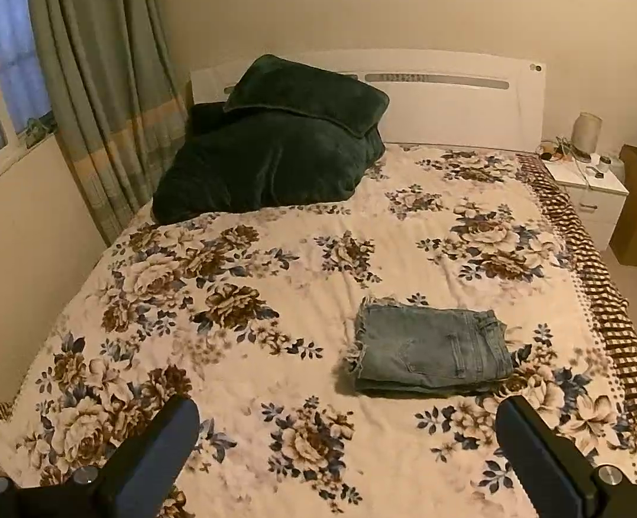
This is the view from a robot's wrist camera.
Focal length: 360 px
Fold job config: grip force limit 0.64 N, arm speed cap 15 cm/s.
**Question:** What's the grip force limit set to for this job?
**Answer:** 0.64 N

**Question:** Find the distance between the point at (286, 146) and the camera. Measure in metres.
**Answer:** 1.37m

**Question:** If you measured from the camera, would the floral bedspread located at (283, 303) or the white nightstand located at (588, 190) be closer?
**Answer:** the floral bedspread

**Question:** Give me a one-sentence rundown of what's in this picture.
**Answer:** Two dark gripper fingers reach over a flower-patterned bed holding folded denim and dark green cushions, with a white headboard, a curtain and a bedside table around it.

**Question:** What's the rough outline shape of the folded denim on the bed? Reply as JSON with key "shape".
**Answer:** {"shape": "rectangle"}

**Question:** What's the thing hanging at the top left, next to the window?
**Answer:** It's a long curtain.

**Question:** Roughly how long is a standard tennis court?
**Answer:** A standard tennis court is about 23.8 metres long.

